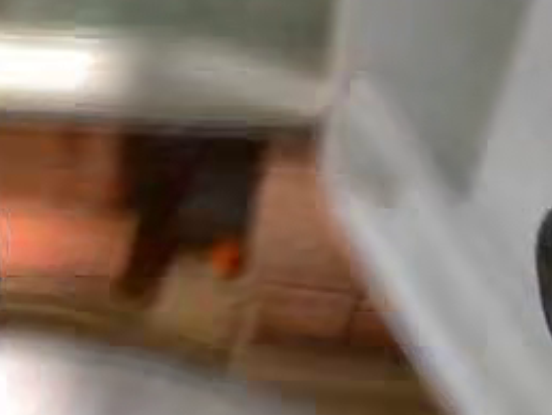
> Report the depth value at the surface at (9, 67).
0.814 m
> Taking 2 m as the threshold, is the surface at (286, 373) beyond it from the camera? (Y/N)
N
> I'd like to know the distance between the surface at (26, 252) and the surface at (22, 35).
0.217 m
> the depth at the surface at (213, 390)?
0.879 m
